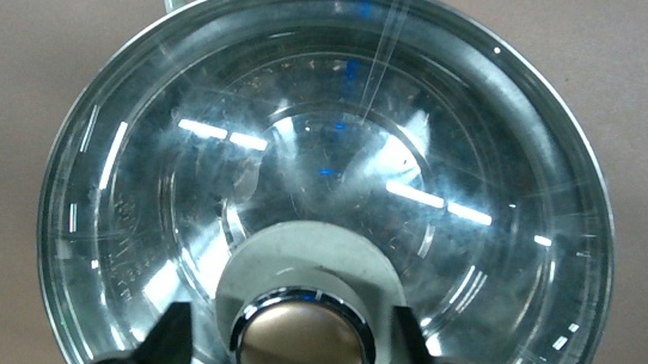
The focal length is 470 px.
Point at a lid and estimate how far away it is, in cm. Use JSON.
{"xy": [281, 103], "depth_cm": 22.0}
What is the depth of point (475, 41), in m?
0.173
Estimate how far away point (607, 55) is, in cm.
29.6
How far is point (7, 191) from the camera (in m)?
0.345
